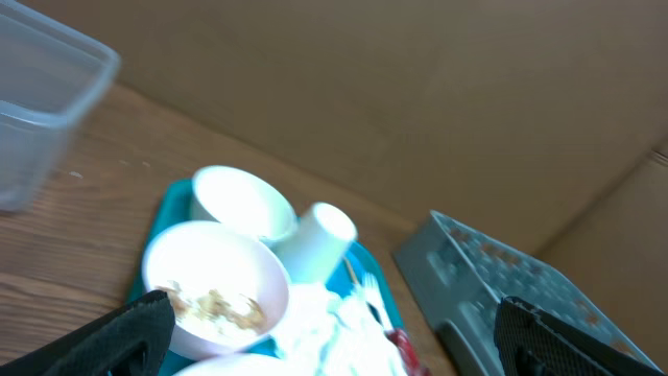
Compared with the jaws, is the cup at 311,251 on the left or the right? Left.
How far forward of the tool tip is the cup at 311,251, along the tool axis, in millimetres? 222 mm.
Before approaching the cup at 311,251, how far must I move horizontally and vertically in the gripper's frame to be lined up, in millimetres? Left 25 mm, down 144 mm.
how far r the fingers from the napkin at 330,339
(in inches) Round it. 9 in.
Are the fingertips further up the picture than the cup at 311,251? No.
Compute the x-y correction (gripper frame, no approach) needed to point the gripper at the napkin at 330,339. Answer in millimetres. Left 4 mm, down 188 mm.
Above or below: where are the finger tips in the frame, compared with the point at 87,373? Above.
